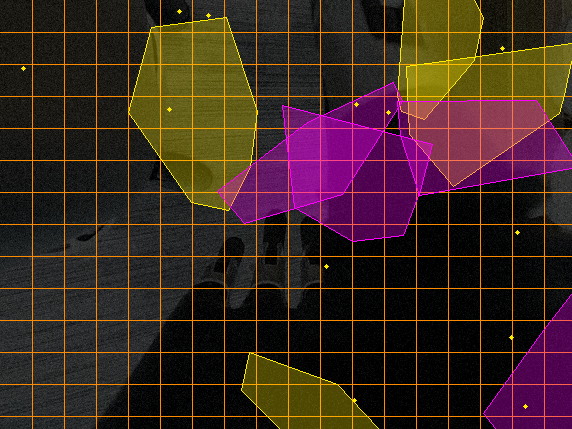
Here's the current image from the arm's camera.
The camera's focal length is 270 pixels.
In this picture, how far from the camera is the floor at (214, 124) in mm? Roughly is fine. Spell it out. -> Five hundred fifty-five millimetres
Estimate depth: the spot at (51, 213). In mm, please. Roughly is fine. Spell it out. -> One hundred eighteen millimetres
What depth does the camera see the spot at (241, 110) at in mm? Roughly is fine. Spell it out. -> Five hundred seventy-three millimetres
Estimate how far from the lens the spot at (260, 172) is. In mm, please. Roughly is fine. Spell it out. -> Six hundred millimetres
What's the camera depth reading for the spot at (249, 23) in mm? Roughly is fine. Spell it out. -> Five hundred sixty-two millimetres
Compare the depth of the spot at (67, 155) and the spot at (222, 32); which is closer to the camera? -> The spot at (67, 155)
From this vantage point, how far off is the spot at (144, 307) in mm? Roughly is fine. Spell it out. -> Five hundred forty-two millimetres
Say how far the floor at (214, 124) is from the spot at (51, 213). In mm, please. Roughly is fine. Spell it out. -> Four hundred seventy-one millimetres
